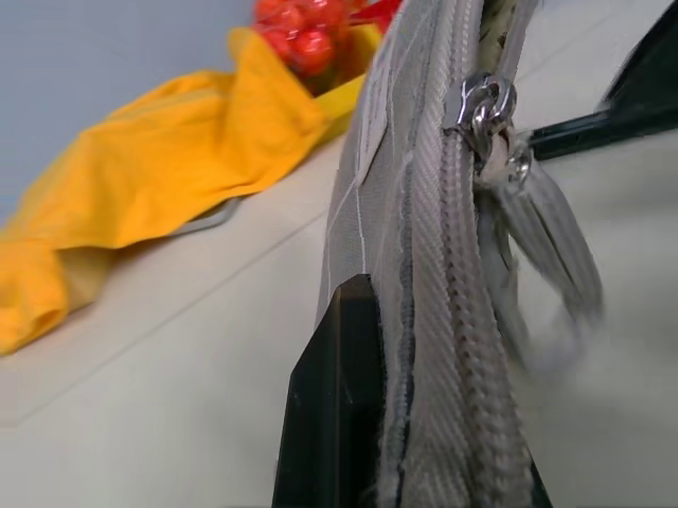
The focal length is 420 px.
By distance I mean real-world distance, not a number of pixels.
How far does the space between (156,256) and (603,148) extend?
32.7 centimetres

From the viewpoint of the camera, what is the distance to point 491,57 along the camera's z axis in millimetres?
78

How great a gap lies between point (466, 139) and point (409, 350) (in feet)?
0.116

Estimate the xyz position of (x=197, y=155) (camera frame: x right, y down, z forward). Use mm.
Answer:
(-129, -92, 385)

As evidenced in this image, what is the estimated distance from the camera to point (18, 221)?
311 millimetres

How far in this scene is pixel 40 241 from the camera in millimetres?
293

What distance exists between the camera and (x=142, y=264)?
0.347 m

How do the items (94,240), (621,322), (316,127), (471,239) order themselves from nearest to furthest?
(471,239) < (621,322) < (94,240) < (316,127)

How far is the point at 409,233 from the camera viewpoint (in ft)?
0.220

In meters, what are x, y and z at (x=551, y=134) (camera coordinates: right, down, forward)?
(0.123, -0.069, 0.238)

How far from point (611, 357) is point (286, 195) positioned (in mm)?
269

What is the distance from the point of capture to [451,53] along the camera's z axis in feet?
0.247

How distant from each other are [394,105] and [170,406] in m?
0.168

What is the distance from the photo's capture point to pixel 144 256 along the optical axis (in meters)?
0.358

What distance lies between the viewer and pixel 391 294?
0.227 feet

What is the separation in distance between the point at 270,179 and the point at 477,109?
325 millimetres

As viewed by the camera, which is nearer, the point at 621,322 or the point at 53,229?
the point at 621,322

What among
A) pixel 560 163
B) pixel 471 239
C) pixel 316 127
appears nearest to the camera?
pixel 471 239

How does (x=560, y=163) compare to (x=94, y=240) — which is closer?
(x=560, y=163)

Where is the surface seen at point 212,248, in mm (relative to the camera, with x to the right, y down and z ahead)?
(-97, -6, 324)

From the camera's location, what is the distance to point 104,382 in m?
0.233

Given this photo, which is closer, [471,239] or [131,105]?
[471,239]

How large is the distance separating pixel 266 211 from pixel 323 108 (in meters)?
0.116
